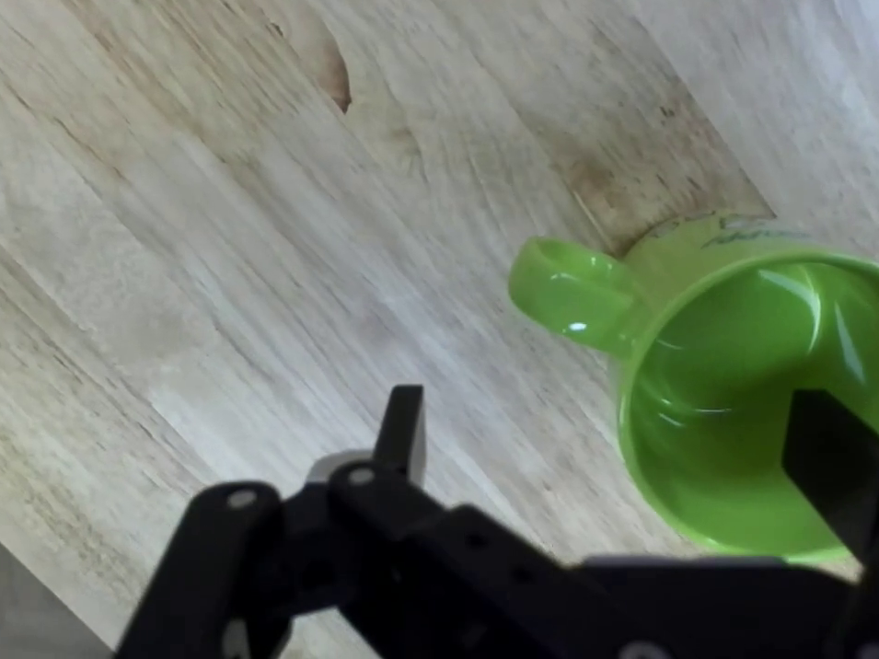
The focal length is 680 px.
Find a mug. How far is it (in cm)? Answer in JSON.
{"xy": [739, 315], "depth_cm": 24.9}
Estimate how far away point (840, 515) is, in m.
0.136
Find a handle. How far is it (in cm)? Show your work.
Location: (572, 287)
Endpoints: (561, 334), (591, 251)
Span in the image = √((591 − 561)² + (334 − 251)²) = 88 px
Real span ≈ 2.6 cm
Depth = focal length × real span ÷ span in the image = 680 × 2.6 ÷ 88 = 20.1 cm
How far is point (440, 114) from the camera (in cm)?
25.1
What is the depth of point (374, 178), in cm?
26.1
